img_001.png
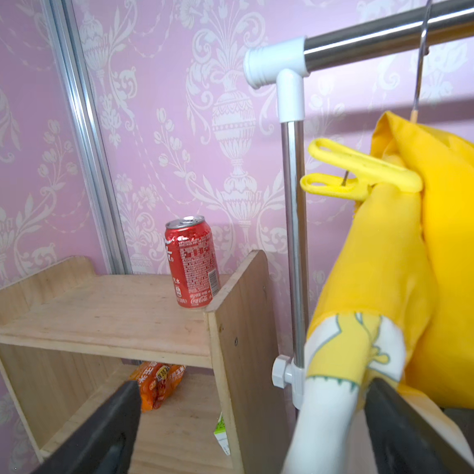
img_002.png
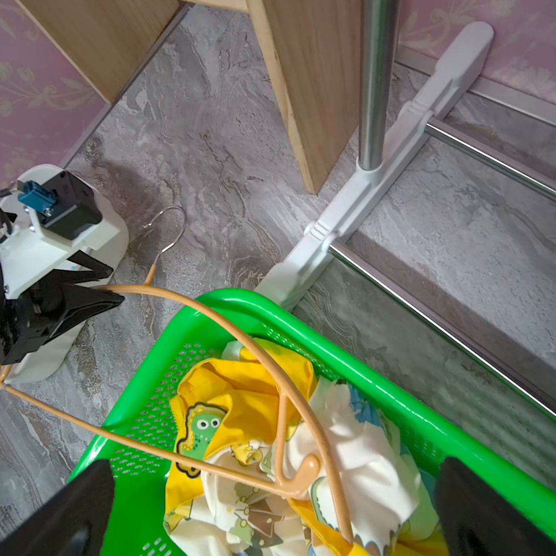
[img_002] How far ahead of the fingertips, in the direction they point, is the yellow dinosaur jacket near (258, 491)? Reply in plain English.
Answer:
The axial distance from the jaws to the yellow dinosaur jacket near (258, 491) is 10.4 cm.
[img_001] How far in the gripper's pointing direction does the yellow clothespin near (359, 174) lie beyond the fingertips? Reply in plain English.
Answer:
The remaining forward travel before the fingers are even with the yellow clothespin near (359, 174) is 8.5 cm.
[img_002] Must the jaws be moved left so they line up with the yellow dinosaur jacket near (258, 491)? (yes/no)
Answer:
Yes.
